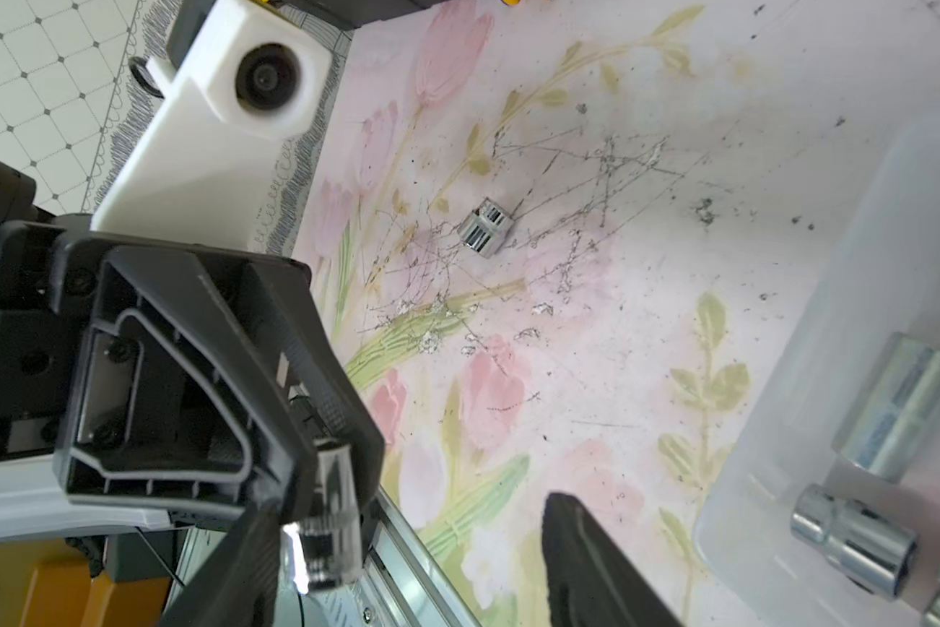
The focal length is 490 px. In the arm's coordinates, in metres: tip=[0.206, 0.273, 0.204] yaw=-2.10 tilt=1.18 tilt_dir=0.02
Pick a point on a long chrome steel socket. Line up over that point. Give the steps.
Long chrome steel socket: pixel (864, 544)
Spot straight below the gripper: (777, 513)
Offset right in the picture ≈ 0.031 m
Offset up in the picture ≈ -0.008 m
Picture right, in the arm's axes = (cos(yaw), sin(yaw)) = (cos(-2.10), sin(-2.10)) = (-0.505, -0.863)
Picture up, in the arm's axes = (-sin(yaw), cos(yaw)) = (0.863, -0.505)
Move = offset right × picture right + offset up × picture up = 0.031 × (-0.505, -0.863) + (-0.008) × (0.863, -0.505) = (-0.023, -0.023) m
Goal = tip + move = (0.206, 0.273) + (-0.023, -0.023) = (0.183, 0.250) m
Length of the move = √((-0.023)² + (-0.023)²) = 0.033 m
Lined up already (within 0.02 m)? 0.033 ≥ 0.02, so no
